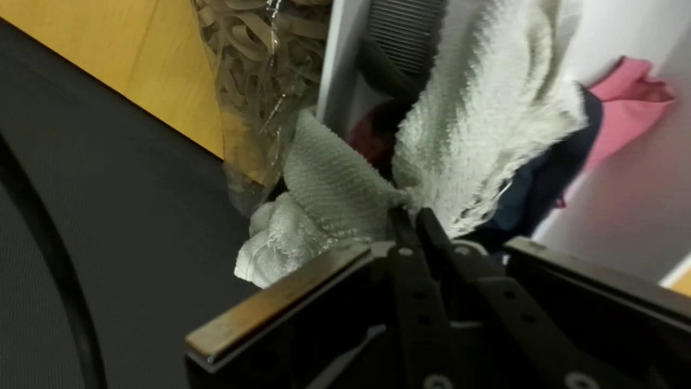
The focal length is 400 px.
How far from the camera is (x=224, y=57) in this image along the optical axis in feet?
1.134

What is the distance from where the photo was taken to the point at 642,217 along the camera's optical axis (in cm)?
33.6

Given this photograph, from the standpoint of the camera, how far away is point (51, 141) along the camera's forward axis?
48.8 centimetres

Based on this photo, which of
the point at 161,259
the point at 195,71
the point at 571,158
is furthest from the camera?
the point at 161,259

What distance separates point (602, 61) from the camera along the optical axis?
350 mm

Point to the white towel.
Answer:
(464, 123)

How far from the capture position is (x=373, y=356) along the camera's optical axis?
87mm

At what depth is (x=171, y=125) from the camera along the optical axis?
50.4 centimetres

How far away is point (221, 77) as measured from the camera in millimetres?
362

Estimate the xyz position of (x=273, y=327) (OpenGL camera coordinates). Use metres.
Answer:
(-0.017, -0.031, -0.092)

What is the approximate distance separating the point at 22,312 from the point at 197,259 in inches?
9.74

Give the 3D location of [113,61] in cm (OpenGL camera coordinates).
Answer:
(-27.4, 15.7, -46.7)

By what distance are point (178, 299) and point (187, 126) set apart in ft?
0.785

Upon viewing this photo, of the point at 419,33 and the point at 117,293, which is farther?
the point at 117,293

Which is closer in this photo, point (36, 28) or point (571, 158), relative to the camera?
point (571, 158)

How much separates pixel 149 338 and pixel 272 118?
0.411 metres

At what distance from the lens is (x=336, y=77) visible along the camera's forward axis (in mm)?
275

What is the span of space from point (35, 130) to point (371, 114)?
411 mm
